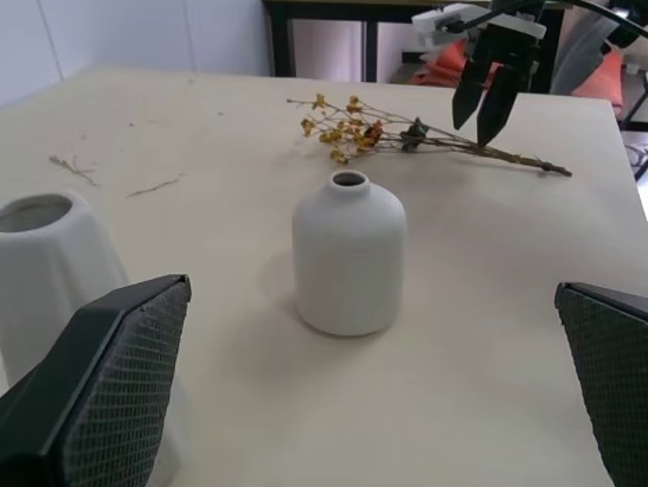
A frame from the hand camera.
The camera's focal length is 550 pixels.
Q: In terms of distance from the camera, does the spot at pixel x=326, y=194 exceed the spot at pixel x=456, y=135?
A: no
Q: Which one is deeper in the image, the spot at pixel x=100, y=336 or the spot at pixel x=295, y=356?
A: the spot at pixel x=295, y=356
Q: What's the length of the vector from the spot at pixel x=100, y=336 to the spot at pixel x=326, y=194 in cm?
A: ~24.3 cm
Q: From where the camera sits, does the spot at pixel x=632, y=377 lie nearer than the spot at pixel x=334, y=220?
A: yes
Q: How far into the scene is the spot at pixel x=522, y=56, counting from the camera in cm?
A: ~46.7 cm
